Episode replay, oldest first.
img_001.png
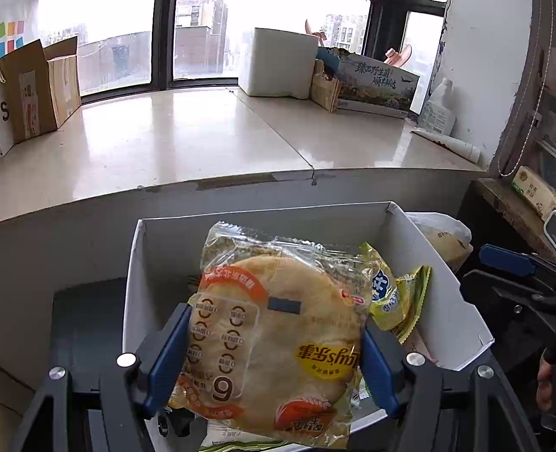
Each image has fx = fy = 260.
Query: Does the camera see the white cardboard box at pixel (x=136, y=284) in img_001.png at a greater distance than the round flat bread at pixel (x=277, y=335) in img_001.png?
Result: yes
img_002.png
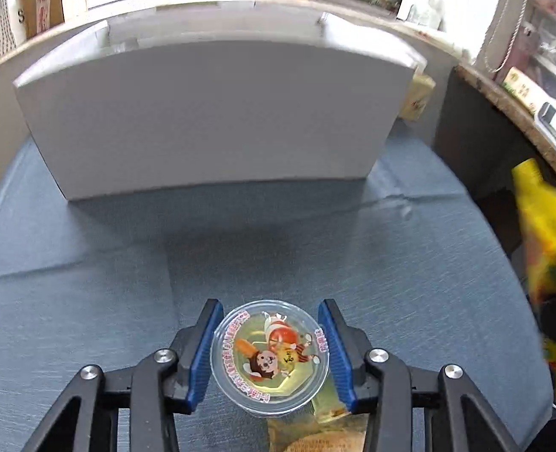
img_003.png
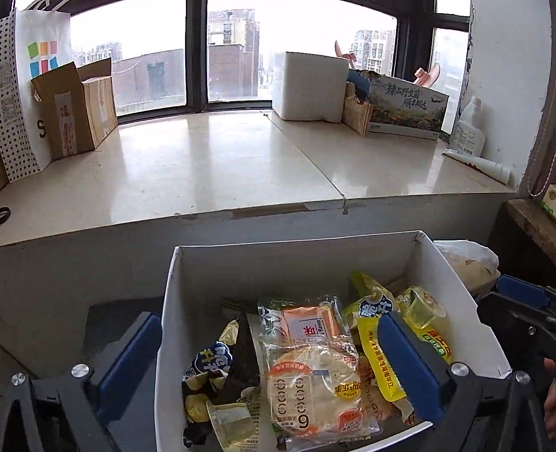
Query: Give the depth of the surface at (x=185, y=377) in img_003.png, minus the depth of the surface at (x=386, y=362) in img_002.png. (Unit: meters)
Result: 0.115 m
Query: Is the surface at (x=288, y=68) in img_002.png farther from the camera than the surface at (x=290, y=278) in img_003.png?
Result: no
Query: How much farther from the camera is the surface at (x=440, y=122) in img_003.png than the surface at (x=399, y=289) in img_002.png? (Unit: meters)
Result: 0.468 m
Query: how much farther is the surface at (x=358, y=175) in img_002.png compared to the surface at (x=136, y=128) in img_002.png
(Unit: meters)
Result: roughly 0.088 m
